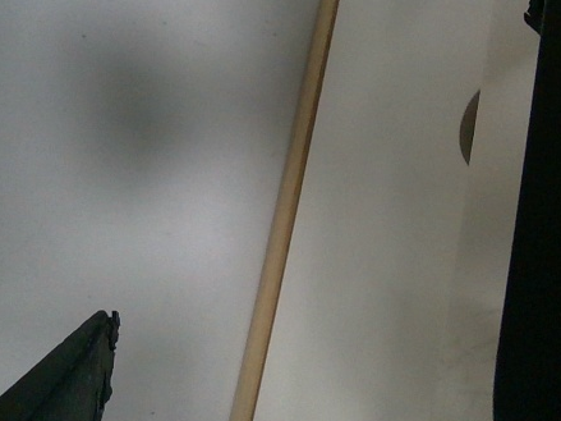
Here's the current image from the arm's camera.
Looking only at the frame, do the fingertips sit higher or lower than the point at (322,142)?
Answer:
lower
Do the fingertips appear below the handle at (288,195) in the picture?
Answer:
yes
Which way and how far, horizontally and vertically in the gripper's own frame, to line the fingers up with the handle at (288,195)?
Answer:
0.005 meters to the right and 0.059 meters down
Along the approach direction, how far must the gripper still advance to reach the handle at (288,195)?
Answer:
0.152 meters
